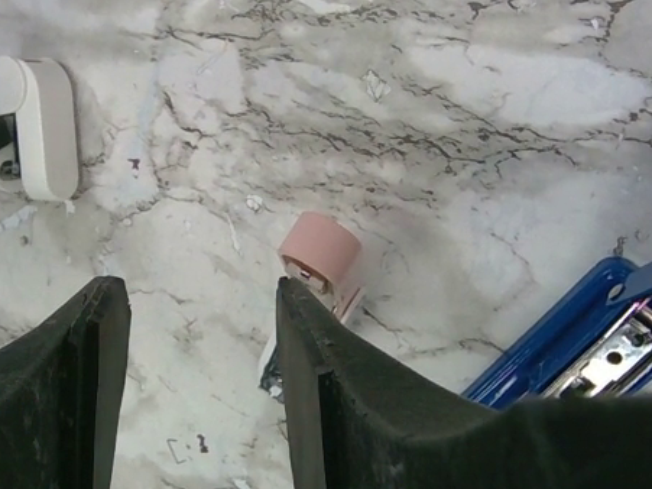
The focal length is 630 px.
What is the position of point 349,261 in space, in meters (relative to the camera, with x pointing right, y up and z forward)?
(0.006, -0.005, 0.194)

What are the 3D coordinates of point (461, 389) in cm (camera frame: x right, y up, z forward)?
(5.0, -5.5, 25.4)

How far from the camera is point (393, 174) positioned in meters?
0.243

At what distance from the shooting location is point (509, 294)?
240 millimetres

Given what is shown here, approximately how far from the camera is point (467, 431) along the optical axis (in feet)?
0.145

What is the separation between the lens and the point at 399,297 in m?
0.253

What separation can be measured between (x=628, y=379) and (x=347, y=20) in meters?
0.151

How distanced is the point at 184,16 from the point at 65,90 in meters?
0.066

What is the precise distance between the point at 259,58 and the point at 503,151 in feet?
0.325

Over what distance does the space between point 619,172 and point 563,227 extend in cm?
2.5

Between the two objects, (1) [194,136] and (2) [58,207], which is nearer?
(1) [194,136]

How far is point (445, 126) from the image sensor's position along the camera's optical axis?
0.233 m

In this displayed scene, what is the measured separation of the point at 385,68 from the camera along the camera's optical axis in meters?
0.235

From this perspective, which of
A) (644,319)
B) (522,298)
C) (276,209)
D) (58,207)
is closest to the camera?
(644,319)

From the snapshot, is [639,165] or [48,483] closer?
[48,483]

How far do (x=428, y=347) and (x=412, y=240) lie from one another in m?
0.042

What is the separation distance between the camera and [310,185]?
254 mm

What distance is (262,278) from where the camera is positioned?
27.0 centimetres

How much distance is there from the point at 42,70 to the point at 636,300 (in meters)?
0.242

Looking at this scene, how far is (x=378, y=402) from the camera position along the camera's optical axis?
0.250 ft

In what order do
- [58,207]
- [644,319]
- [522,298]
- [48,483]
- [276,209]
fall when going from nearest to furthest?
[48,483], [644,319], [522,298], [276,209], [58,207]

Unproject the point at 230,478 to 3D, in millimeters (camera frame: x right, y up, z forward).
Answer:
(-46, -110, 299)

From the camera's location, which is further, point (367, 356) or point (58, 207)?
point (58, 207)
